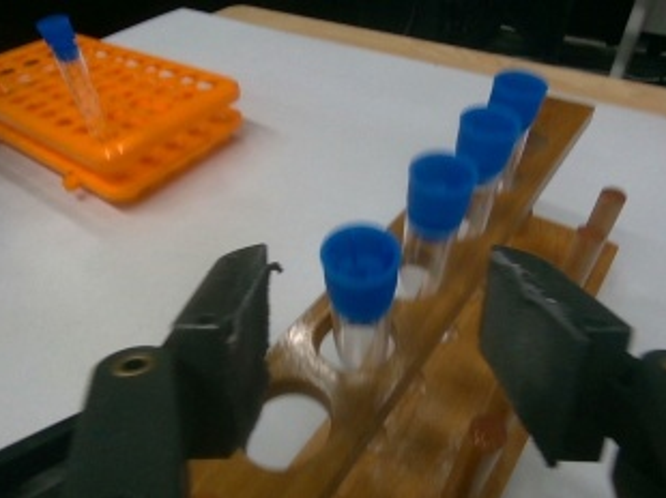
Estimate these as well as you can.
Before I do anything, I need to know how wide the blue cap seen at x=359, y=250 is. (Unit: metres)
0.013

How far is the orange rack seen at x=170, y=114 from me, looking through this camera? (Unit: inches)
12.3

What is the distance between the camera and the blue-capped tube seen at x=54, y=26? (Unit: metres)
0.245

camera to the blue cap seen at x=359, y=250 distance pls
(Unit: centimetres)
8.7

